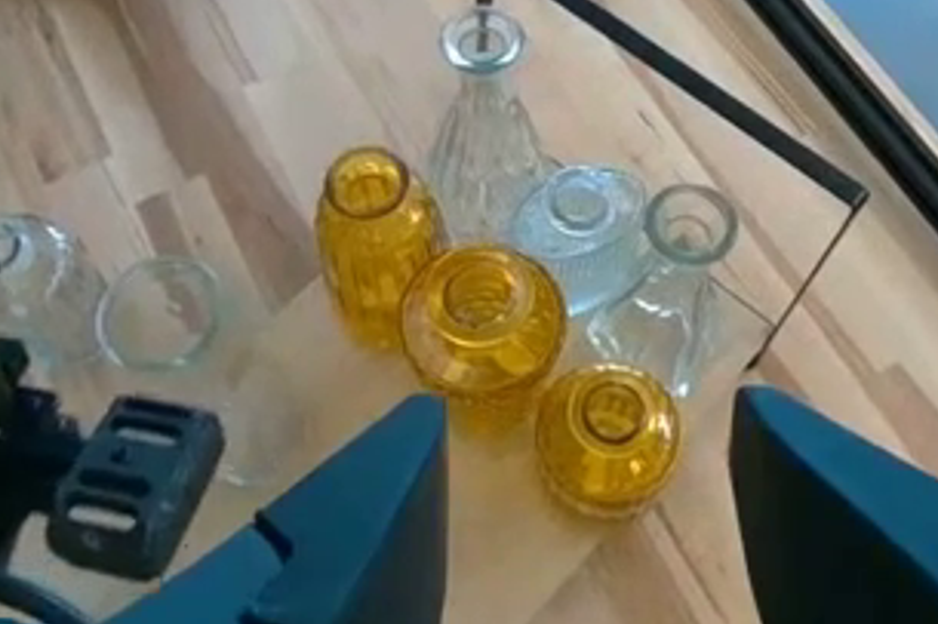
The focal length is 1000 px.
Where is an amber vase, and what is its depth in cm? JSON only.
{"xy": [484, 302], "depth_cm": 41.8}
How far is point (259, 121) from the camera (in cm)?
62.3
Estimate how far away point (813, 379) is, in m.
0.55
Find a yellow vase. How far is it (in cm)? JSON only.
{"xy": [379, 241], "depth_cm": 43.2}
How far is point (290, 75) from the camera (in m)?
0.64
